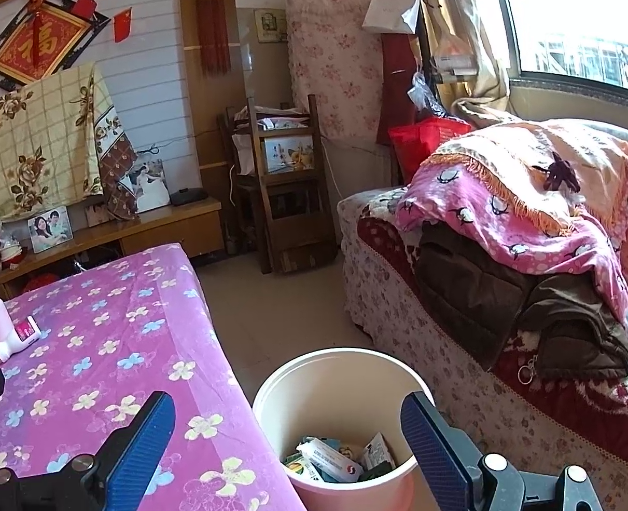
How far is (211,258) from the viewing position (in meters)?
1.902

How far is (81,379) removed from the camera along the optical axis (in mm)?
353

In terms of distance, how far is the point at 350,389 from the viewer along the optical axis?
1.791ft

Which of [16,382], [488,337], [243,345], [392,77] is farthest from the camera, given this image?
[392,77]

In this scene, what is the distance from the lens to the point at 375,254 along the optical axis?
923 mm

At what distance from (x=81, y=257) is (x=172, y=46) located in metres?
1.337

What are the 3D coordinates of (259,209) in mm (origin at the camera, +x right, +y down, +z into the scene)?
(-266, -232, 1573)

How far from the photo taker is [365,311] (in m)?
1.077

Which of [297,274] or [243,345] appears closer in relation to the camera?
[243,345]

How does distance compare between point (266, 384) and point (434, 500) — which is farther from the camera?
point (434, 500)

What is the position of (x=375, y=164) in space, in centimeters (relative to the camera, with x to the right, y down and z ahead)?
(34.5, -50.9, 171.5)

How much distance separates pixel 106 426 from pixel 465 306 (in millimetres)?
632

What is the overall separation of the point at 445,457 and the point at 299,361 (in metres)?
0.461

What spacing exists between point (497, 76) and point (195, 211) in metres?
1.673

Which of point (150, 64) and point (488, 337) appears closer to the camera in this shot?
point (488, 337)

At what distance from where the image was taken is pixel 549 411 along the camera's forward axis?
1.317 ft

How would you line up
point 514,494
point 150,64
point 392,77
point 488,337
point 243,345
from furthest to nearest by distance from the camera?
point 150,64, point 392,77, point 243,345, point 488,337, point 514,494

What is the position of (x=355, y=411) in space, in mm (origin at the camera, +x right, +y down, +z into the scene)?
(85, 295, 559)

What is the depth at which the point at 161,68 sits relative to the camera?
4.966 feet

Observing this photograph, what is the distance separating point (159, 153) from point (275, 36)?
110.6cm

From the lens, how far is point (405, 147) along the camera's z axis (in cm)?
105.3

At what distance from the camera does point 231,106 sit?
177.2cm

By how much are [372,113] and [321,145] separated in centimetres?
34.7
